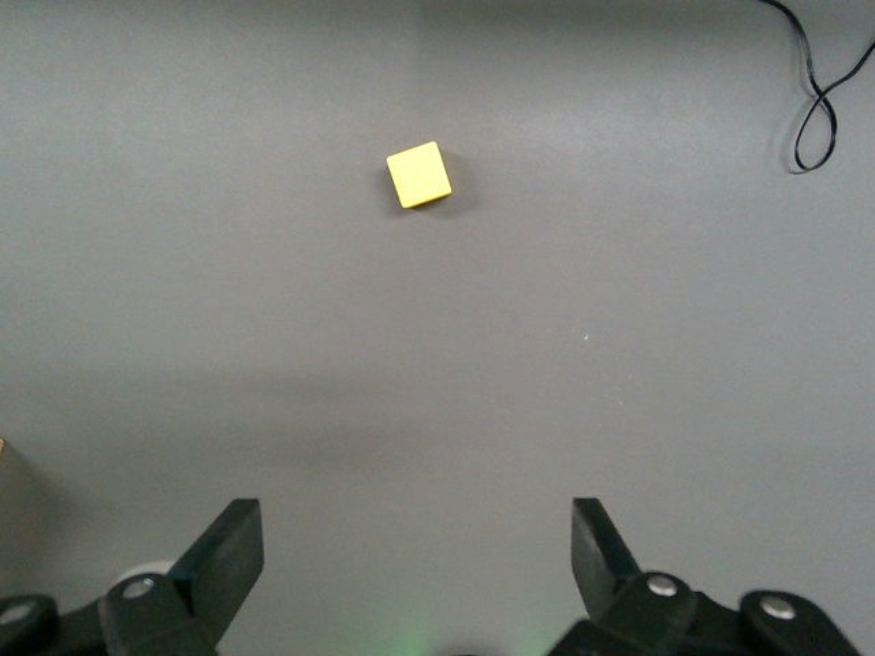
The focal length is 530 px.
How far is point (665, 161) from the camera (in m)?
0.542
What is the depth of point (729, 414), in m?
0.594
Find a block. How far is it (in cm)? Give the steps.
Position in the image: (417, 170)
Endpoints: (410, 149), (427, 201)
Size in the image = √((427 − 410)² + (201 − 149)²) = 55 px
Actual size ≈ 5.1 cm
Distance = focal length × actual size / size in the image = 530 × 5.1 / 55 = 49.1 cm
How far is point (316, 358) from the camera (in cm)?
60.0
